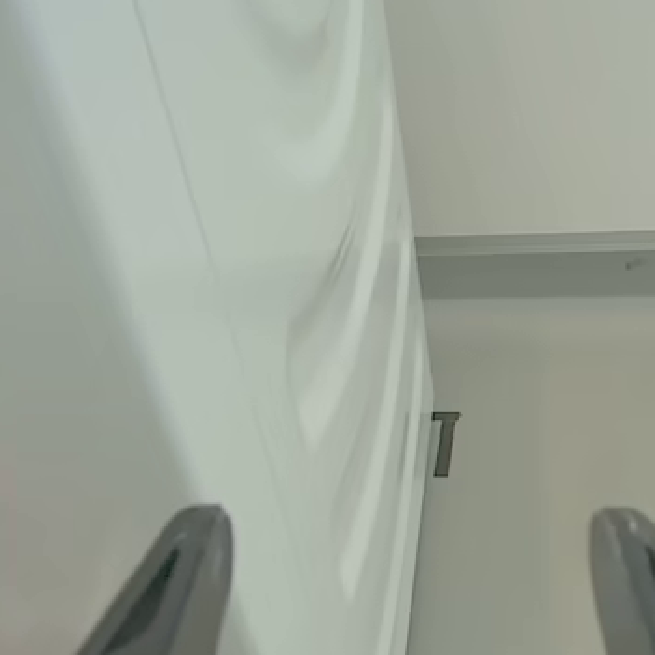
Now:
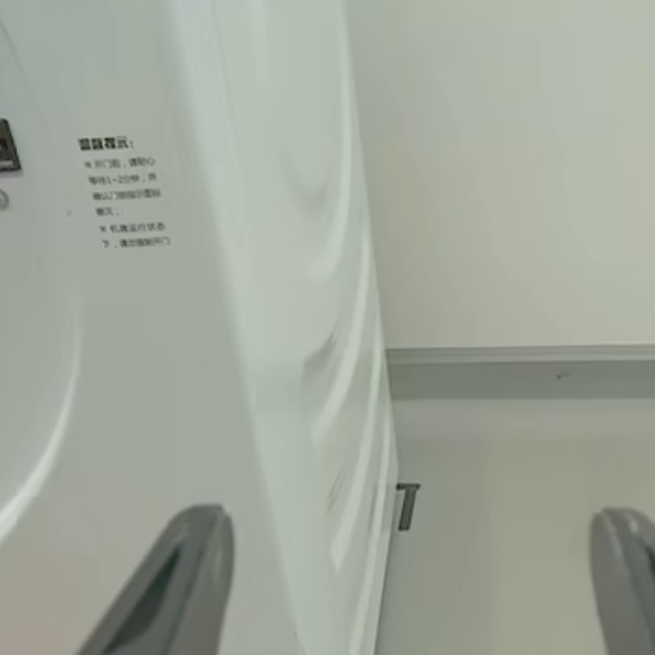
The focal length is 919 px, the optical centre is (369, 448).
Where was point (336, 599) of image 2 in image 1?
[349, 637]
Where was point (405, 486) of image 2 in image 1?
[443, 415]
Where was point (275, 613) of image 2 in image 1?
out of view
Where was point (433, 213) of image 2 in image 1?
[477, 62]
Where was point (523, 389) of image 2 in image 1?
[585, 284]
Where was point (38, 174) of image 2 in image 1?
out of view
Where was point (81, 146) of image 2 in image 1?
out of view
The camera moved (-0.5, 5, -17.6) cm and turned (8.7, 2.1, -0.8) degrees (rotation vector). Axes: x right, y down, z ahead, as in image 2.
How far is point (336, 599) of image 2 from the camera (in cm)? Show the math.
Same point in image 1: (349, 637)
Lens distortion: small
Corrected for the turn = (349, 637) rotated by (-8.7, -2.1, 0.8) degrees = (310, 788)
Shift in y = 788 − 599 = 189 px
Pixels from centre = 788 − 448 = 340 px
Depth = (focal length × move down − pixels from centre × move ahead) / shift = (919 × 5 − 340 × (-17.6)) / 189 = (4595 − (-5984)) / 189 = 10579 / 189 = 56.0 cm
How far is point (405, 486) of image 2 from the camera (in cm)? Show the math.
Same point in image 1: (443, 415)
Lens distortion: small
Corrected for the turn = (443, 415) rotated by (-8.7, -2.1, 0.8) degrees = (409, 556)
Shift in y = 556 − 486 = 70 px
Pixels from centre = 556 − 448 = 108 px
Depth = (focal length × move down − pixels from centre × move ahead) / shift = (919 × 5 − 108 × (-17.6)) / 70 = (4595 − (-1900.8)) / 70 = 6495.8 / 70 = 92.8 cm
